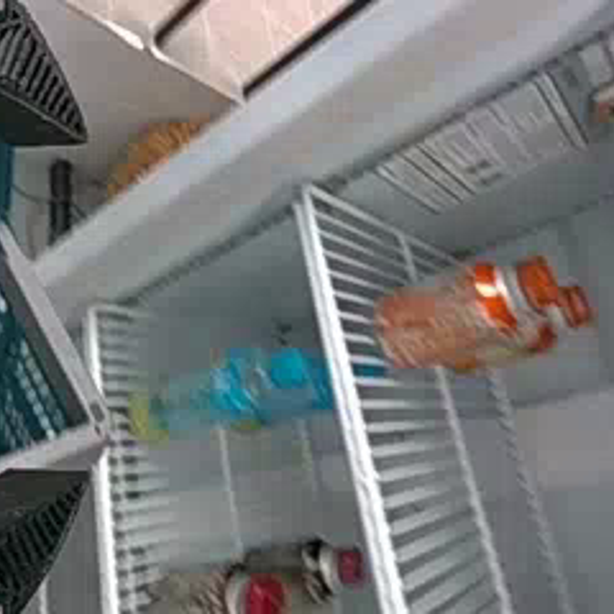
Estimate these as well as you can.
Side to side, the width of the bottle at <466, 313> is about 55 millimeters.
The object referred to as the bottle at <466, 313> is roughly 129 millimeters long.
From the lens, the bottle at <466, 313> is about 392 millimeters away.
